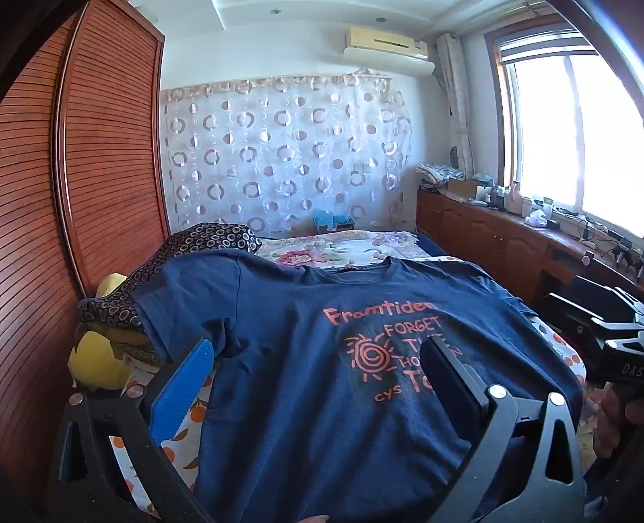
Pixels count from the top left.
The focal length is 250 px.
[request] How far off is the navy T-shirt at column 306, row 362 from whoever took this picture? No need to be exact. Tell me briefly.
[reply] Depth: 27 cm.
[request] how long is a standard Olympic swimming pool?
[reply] An Olympic pool is 50 metres long.
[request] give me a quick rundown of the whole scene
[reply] It's a bedroom with a T-shirt spread out on a bed and black gripper arms in the foreground. A louvered wooden wardrobe is on the left, and a wooden cabinet with clutter on top runs under a bright window on the right. An air conditioner is mounted high on the back wall.
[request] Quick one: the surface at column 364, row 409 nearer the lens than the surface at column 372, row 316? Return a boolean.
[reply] True
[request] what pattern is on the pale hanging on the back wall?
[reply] Rows of rings and dots
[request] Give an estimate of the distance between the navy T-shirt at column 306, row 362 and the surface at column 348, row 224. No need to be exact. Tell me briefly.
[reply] Best guess: 189 cm.
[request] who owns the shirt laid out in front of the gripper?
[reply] Can't tell who owns the shirt from a photo.
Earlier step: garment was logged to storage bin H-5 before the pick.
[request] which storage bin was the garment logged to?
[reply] It was logged to bin H-5.
